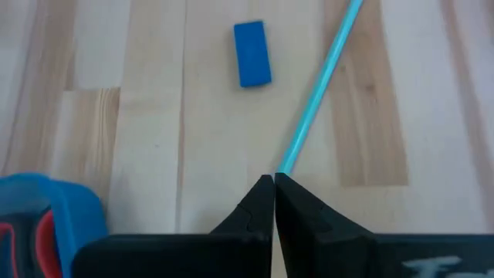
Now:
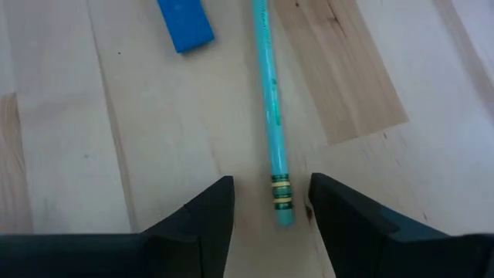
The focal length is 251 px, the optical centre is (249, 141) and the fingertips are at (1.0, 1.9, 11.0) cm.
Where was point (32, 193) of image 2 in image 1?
[115, 162]
